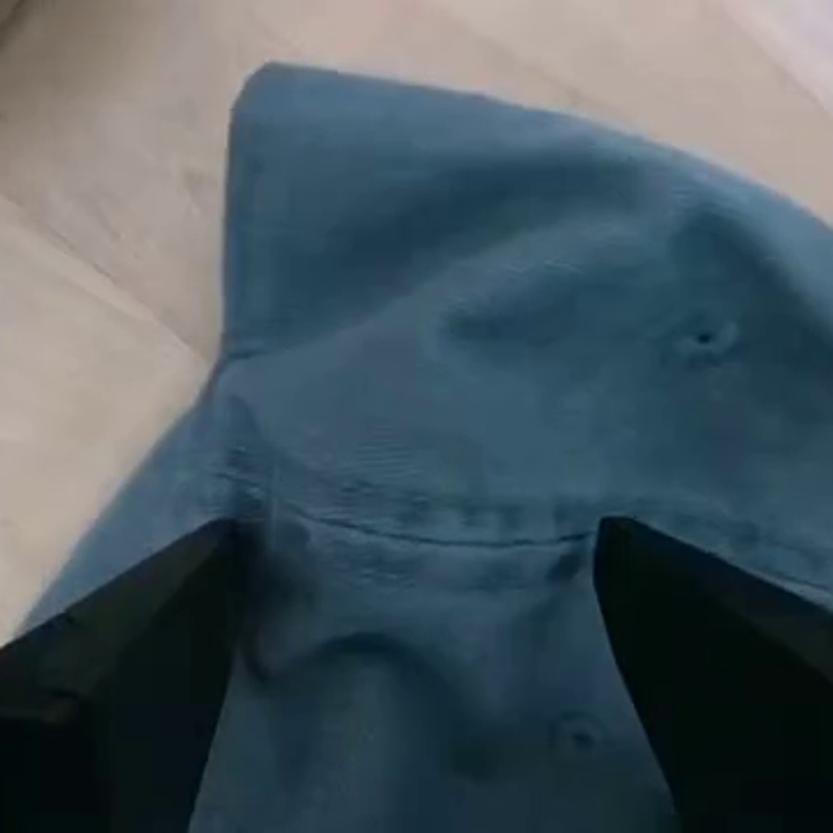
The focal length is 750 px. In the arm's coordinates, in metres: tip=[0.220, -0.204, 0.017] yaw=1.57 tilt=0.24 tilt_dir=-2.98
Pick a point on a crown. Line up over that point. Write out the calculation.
Crown: at (406, 531)
Where the gripper would land: (410, 534)
Offset right in the image ≈ -0.001 m
Offset up in the image ≈ 0.001 m
Image right, in the arm's axes = (cos(yaw), sin(yaw)) = (cos(1.57), sin(1.57)) = (0.001, 1.000)
Image up, in the arm's axes = (-sin(yaw), cos(yaw)) = (-1.000, 0.001)
Move = offset right × image right + offset up × image up = -0.001 × (0.001, 1.000) + 0.001 × (-1.000, 0.001) = (-0.001, -0.001) m
New position = tip + move = (0.220, -0.204) + (-0.001, -0.001) = (0.219, -0.205) m
Distance to move = √((-0.001)² + (-0.001)²) = 0.001 m
Lined up before moving (within 0.02 m)? 0.001 < 0.02, so yes
